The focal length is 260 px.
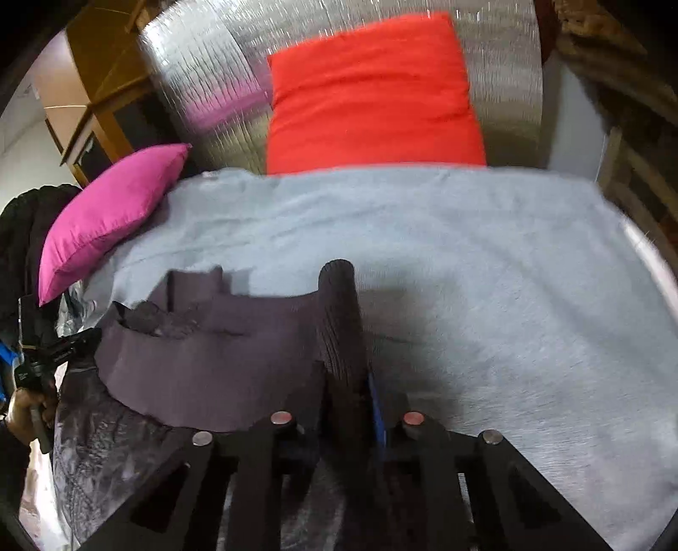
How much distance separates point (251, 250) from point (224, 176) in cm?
17.7

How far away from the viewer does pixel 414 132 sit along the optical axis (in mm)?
376

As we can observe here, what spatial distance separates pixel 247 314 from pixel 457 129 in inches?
17.99

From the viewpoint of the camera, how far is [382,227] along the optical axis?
11.18 inches

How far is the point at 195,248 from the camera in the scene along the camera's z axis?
346mm

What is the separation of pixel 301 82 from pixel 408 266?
1.589ft

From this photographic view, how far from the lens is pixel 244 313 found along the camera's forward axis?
21.5 centimetres

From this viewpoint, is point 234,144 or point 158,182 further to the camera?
point 234,144

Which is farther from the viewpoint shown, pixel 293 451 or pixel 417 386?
pixel 417 386

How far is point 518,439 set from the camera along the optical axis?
127mm

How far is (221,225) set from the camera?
1.160 ft

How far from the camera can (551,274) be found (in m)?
0.193

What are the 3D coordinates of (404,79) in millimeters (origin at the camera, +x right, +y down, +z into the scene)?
(113, -405, 351)

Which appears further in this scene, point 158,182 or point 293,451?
point 158,182

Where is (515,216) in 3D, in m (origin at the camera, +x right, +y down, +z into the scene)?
(0.199, -0.093, 0.246)

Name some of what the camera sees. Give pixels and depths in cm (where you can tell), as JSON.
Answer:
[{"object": "pink pillow", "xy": [110, 212]}, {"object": "red pillow", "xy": [373, 93], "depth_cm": 37.1}, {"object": "shiny silver backing", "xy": [199, 64]}]

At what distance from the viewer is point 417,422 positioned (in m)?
0.074

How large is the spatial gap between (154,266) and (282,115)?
1.293 ft
